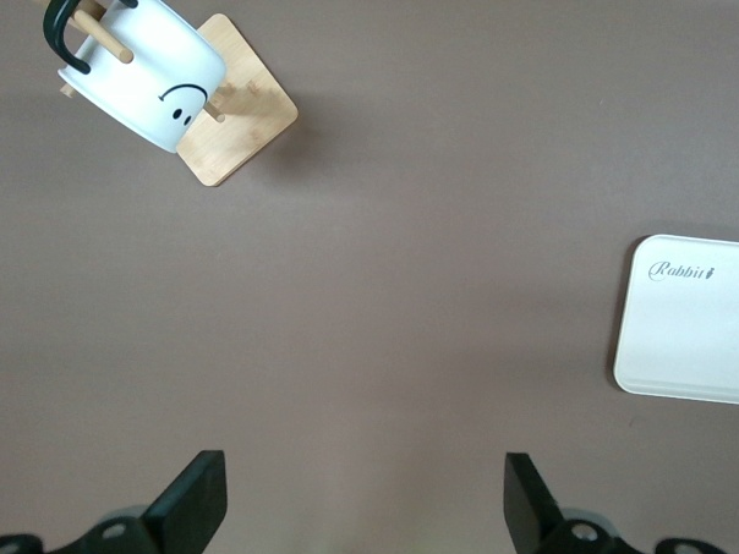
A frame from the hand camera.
1. sideways offset the cup seen at <155, 92> vs gripper
In cm, please. No need to be exact.
17 cm to the left, roughly.
2. The cup seen at <155, 92>: still ahead of the fingertips after they advance 40 cm in the direction they face? Write 1 for yes and 0 for no.
0
